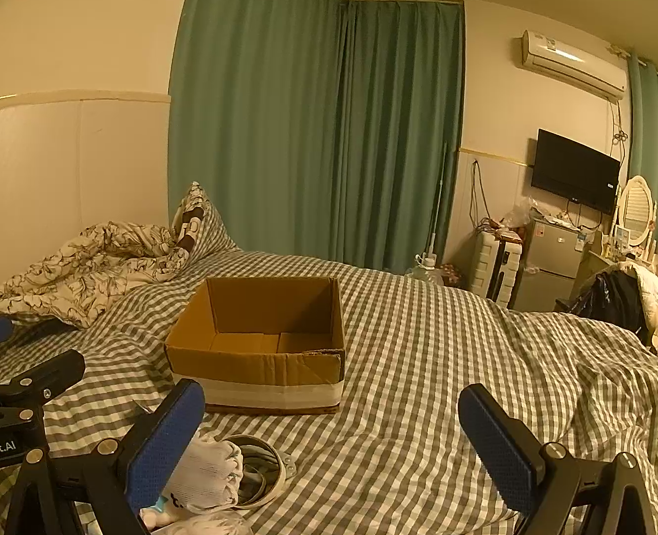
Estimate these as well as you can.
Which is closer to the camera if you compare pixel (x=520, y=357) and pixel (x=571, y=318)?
pixel (x=520, y=357)

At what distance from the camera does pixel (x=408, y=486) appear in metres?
0.251

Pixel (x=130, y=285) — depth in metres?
0.556

